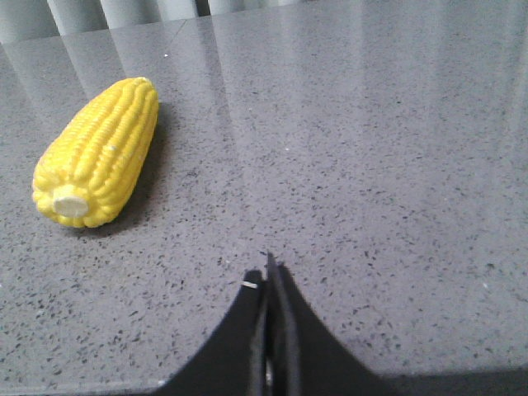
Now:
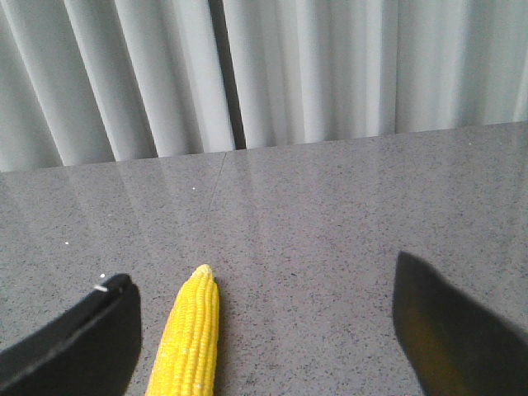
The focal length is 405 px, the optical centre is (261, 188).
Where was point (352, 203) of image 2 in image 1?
[330, 39]
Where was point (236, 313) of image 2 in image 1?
[182, 126]
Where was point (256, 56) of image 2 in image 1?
out of view
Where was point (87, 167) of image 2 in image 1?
[26, 42]
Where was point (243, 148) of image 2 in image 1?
[207, 14]
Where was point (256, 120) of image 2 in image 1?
out of view
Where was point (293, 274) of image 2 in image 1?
[255, 92]
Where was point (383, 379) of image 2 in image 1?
[359, 158]
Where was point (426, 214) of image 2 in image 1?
[417, 38]
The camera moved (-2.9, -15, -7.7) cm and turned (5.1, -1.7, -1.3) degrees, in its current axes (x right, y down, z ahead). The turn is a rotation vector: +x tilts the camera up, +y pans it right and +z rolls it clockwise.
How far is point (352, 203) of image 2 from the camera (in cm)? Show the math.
In image 1: (330, 39)
Lens distortion: small
Without the rotation = (330, 39) rotated by (-5.1, 1.7, 1.3) degrees = (343, 80)
Disparity in y = 80 - 203 = -123 px
Pixels from centre = 80 - 188 = -108 px
Depth = (focal length * move down - pixels from centre * move ahead) / disparity = (405 * (-15) - (-108) * (-7.7)) / (-123) = (-6075 - 831.6) / (-123) = -6906.6 / (-123) = 56.2 cm
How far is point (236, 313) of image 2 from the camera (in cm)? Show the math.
In image 1: (182, 126)
Lens distortion: small
Without the rotation = (182, 126) rotated by (-5.1, 1.7, 1.3) degrees = (196, 161)
Disparity in y = 161 - 313 = -152 px
Pixels from centre = 161 - 188 = -27 px
Depth = (focal length * move down - pixels from centre * move ahead) / disparity = (405 * (-15) - (-27) * (-7.7)) / (-152) = (-6075 - 207.9) / (-152) = -6282.9 / (-152) = 41.3 cm
